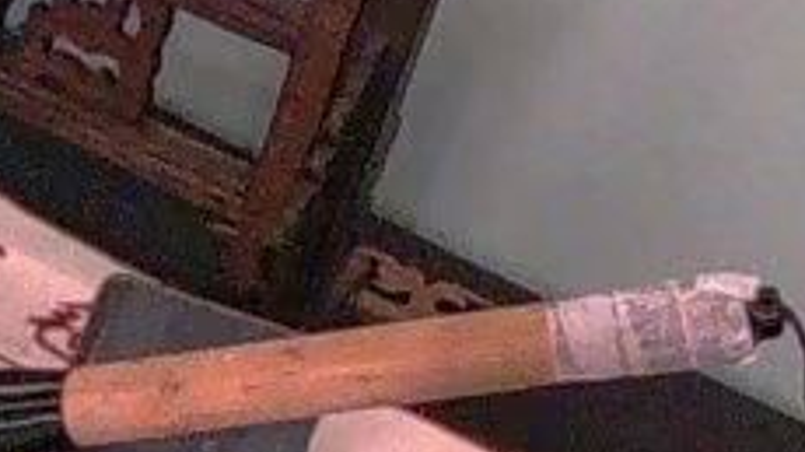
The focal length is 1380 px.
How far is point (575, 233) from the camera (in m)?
0.45
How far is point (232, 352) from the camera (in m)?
0.22
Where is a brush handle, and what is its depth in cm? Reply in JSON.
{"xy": [673, 327], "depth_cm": 21.2}
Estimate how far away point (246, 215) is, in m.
0.32
